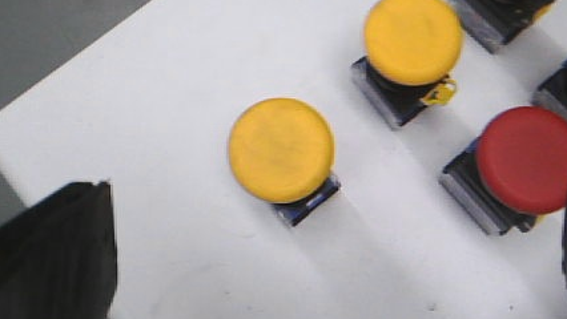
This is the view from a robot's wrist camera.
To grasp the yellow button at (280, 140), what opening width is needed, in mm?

That'd be about 37 millimeters.

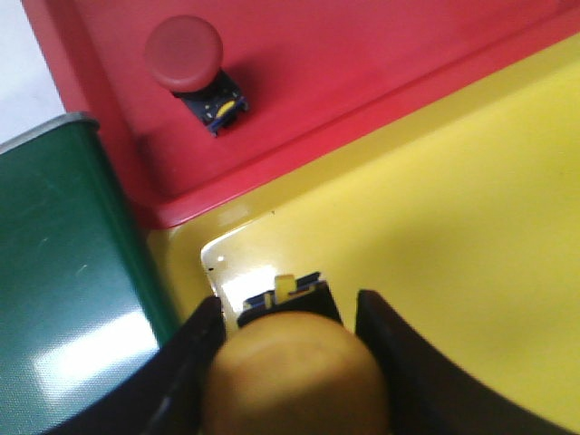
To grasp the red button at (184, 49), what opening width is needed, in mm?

That'd be about 37 millimeters.

